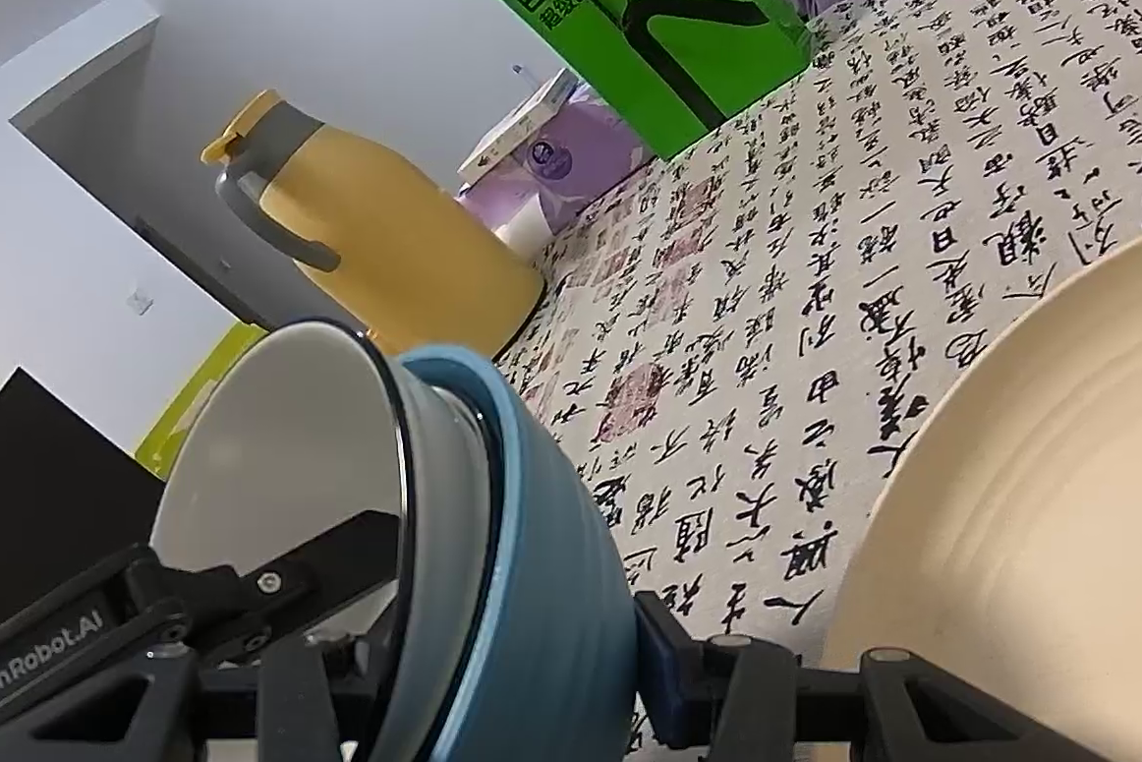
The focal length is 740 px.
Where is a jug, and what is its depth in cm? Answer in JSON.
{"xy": [364, 222], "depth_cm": 58.4}
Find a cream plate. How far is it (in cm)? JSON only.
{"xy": [1090, 538], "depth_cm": 14.0}
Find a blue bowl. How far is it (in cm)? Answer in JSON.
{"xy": [533, 729], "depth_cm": 9.4}
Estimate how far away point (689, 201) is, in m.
0.531
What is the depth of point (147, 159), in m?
3.706
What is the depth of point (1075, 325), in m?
0.151
